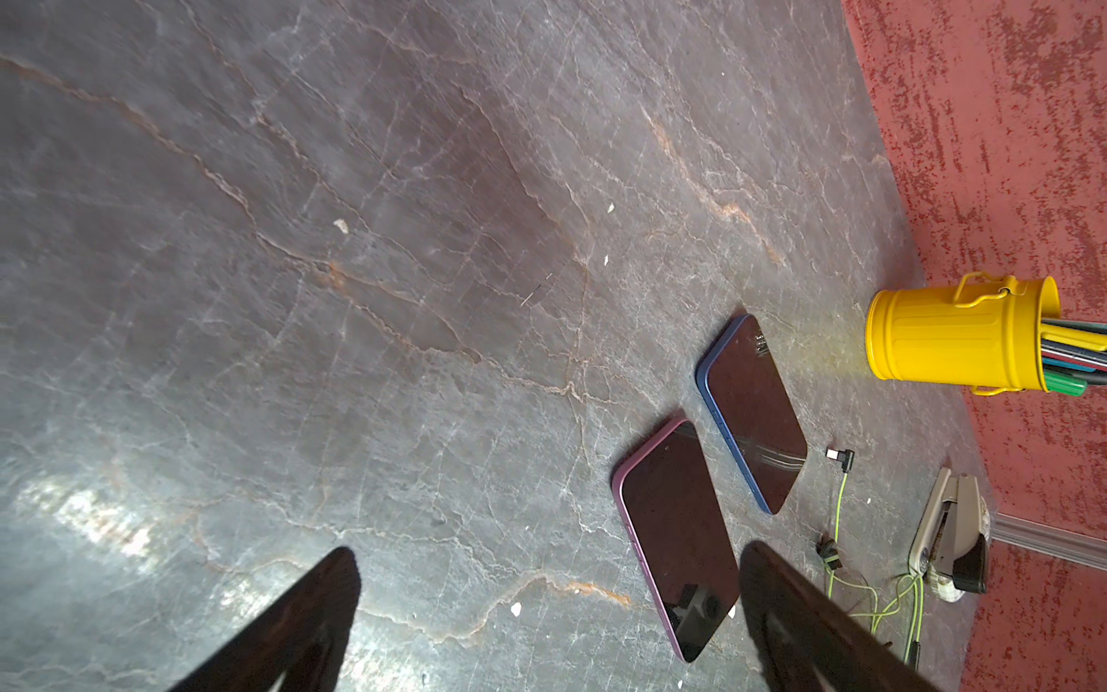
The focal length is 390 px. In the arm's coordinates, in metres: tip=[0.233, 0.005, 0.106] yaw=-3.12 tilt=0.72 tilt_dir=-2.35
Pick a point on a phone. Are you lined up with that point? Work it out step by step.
Phone: pixel (663, 488)
Spot straight below the gripper: (437, 463)
Gap right in the image ≈ 0.136 m
Gap up in the image ≈ -0.032 m
Image right, in the arm's axes = (cos(yaw), sin(yaw)) = (cos(-3.12), sin(-3.12)) = (-1.000, -0.022)
Image up, in the arm's axes = (-sin(yaw), cos(yaw)) = (0.022, -1.000)
Move = gap right * image right + gap up * image up = 0.136 * (-1.000, -0.022) + (-0.032) * (0.022, -1.000) = (-0.137, 0.029) m
Goal = tip + move = (0.233, 0.005) + (-0.137, 0.029) = (0.096, 0.034) m
Distance to move = sqrt((-0.137)^2 + 0.029^2) = 0.140 m
Lined up (within 0.02 m)? 0.140 >= 0.02, so no
